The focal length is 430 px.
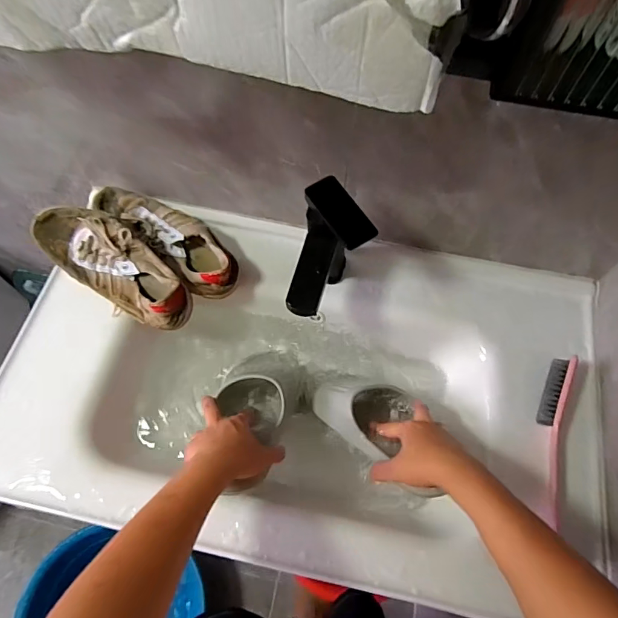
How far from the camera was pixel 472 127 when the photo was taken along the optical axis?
1.587 ft

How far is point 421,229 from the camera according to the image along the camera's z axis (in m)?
0.646

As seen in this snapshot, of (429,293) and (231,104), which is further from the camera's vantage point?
(429,293)

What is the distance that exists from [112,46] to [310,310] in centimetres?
31.4

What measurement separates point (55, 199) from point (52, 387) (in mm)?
400

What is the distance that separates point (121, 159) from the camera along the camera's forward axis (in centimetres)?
67.0

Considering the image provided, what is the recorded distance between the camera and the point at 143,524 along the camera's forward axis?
1.099ft

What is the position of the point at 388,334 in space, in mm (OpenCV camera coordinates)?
(125, 43, 676)

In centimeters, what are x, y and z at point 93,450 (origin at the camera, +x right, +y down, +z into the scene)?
(-28.3, 18.8, 55.8)

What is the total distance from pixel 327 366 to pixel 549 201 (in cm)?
37.7

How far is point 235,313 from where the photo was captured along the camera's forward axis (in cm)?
72.2

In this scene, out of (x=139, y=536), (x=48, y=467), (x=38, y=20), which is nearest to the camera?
(x=139, y=536)

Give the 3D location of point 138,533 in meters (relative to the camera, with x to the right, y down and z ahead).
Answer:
(-0.133, 0.176, 0.326)

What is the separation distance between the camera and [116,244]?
625 millimetres

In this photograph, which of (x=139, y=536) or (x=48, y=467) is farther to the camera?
(x=48, y=467)

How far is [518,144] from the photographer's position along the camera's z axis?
501 mm

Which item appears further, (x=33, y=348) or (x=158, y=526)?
(x=33, y=348)

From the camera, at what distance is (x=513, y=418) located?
57.4cm

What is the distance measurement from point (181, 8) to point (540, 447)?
23.23 inches

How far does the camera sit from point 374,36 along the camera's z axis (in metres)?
0.296

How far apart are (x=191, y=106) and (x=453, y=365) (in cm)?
49.8

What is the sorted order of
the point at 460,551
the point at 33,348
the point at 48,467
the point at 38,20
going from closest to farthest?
the point at 38,20
the point at 460,551
the point at 48,467
the point at 33,348

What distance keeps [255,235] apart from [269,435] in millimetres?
311
